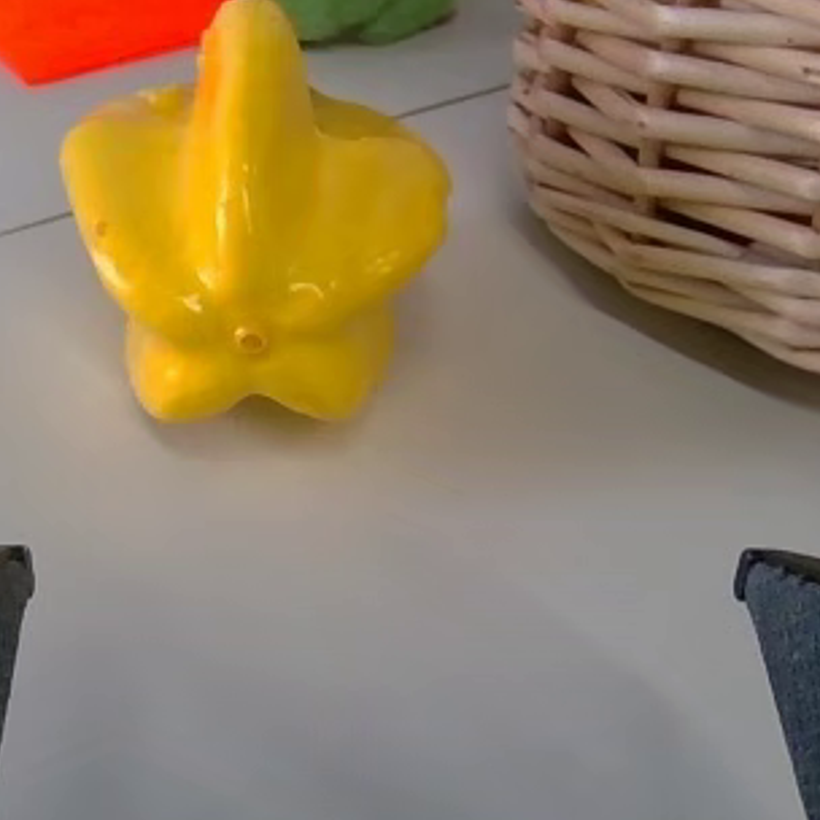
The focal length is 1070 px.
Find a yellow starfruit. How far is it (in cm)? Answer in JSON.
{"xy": [257, 214], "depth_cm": 17.3}
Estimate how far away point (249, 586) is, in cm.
16.9
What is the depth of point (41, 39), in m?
0.34
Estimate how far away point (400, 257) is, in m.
0.18
